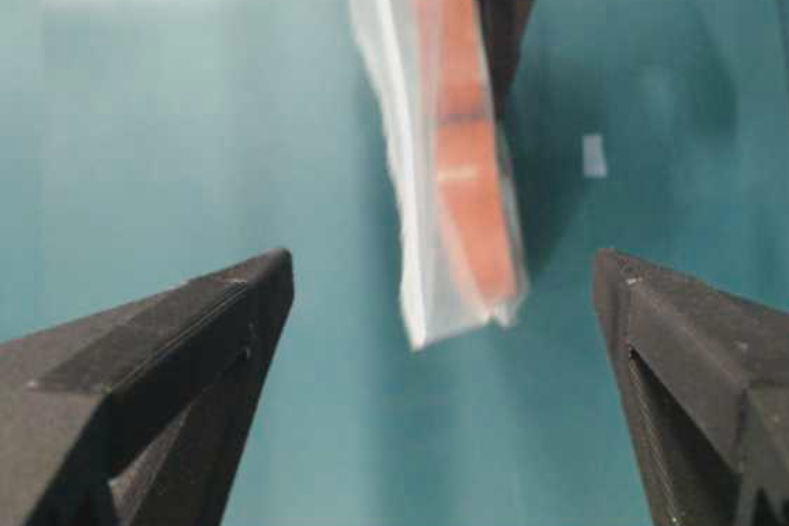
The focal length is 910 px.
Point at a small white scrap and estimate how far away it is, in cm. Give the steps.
Location: (594, 157)
Opposite edges: (594, 133), (594, 178)
Size in the image = 178 − 133 = 45 px
Real size ≈ 2.0 cm
Depth = focal length × real size / size in the image = 910 × 2.0 / 45 = 40.4 cm
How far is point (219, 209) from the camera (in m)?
0.407
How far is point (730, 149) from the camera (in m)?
0.392
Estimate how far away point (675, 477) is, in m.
0.119
